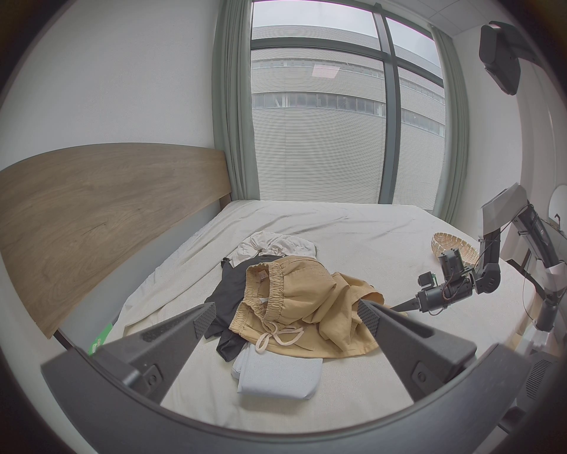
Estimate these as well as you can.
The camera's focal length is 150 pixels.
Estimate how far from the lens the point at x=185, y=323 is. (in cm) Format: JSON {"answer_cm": 6.0}
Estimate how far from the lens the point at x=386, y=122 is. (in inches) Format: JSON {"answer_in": 46.5}
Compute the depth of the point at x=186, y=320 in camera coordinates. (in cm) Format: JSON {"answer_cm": 6.3}
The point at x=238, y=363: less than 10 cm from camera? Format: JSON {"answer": false}
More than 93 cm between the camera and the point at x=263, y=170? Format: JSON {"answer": true}
